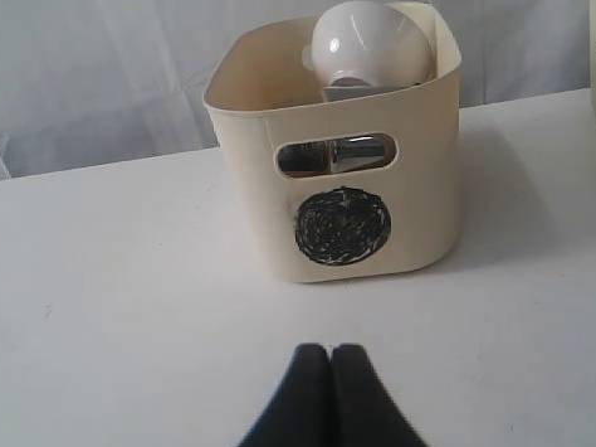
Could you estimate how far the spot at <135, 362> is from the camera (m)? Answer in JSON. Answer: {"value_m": 0.422}
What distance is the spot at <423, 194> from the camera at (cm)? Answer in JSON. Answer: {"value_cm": 41.1}
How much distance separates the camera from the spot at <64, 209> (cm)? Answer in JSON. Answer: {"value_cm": 66.3}
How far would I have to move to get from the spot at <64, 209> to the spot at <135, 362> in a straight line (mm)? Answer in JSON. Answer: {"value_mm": 296}
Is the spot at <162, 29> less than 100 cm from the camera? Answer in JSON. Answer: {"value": true}
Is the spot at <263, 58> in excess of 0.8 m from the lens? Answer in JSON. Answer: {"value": false}
